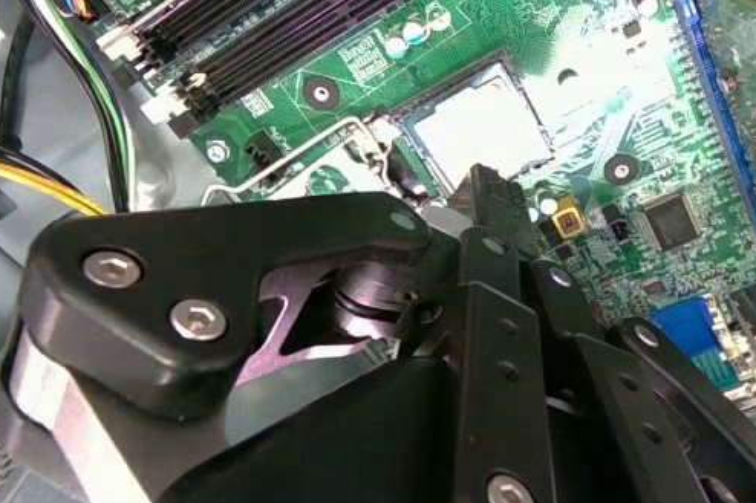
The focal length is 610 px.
the chip located at (671, 222) grasp width:
1.6 cm
the chip located at (671, 222) depth:
22.2 cm
